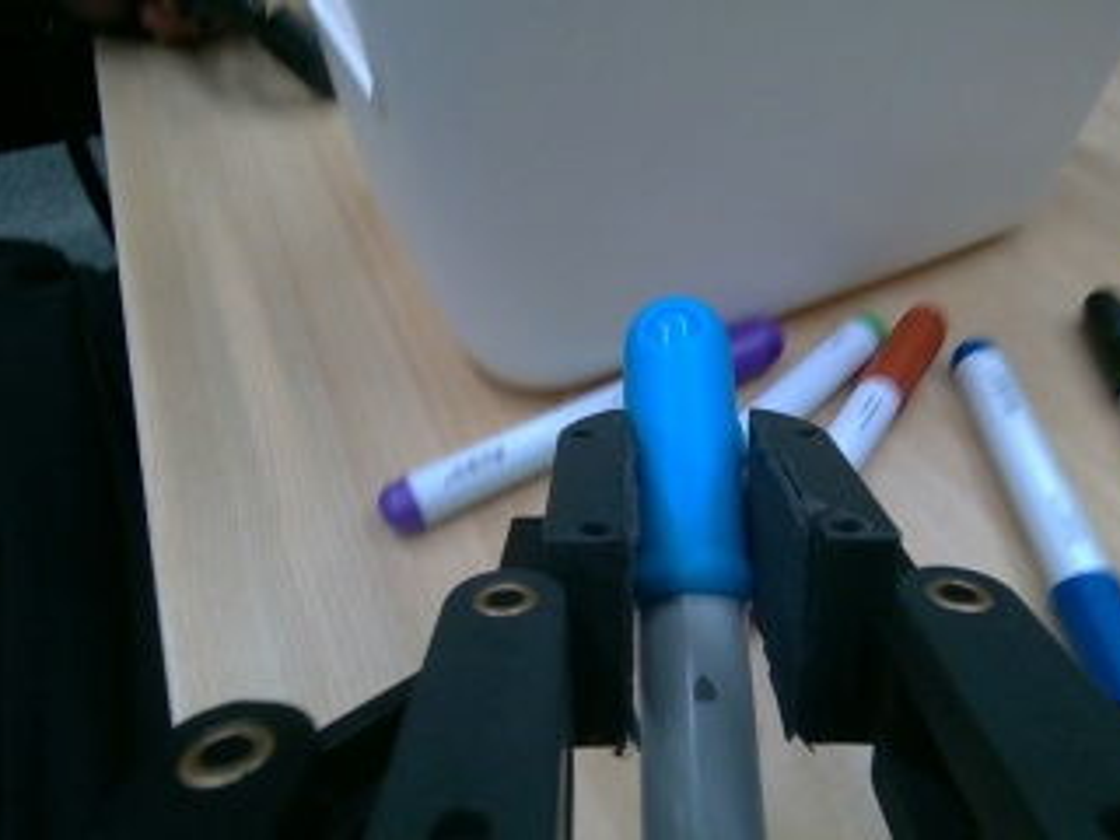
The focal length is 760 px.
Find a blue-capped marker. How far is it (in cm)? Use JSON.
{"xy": [1118, 656], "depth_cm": 17.6}
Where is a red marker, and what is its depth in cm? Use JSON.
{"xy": [890, 376], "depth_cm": 23.4}
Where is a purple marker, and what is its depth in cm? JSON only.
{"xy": [505, 460], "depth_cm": 21.2}
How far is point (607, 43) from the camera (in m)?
0.155
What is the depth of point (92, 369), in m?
0.316
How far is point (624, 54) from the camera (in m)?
0.158
